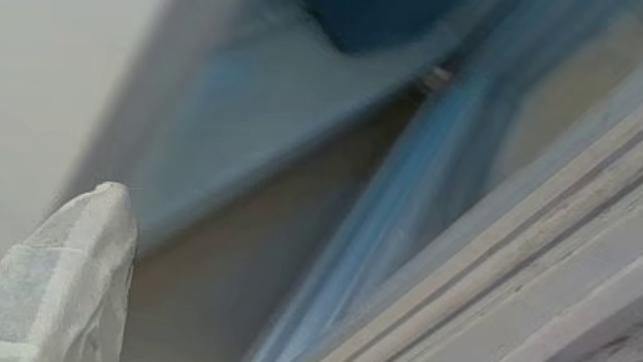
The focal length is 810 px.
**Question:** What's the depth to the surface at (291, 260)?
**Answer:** 16.8 inches

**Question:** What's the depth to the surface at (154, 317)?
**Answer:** 14.3 inches

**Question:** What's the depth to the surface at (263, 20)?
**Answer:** 17.2 inches

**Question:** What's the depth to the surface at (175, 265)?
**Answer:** 15.1 inches

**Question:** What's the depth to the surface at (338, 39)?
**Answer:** 17.3 inches

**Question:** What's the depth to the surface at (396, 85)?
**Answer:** 19.2 inches

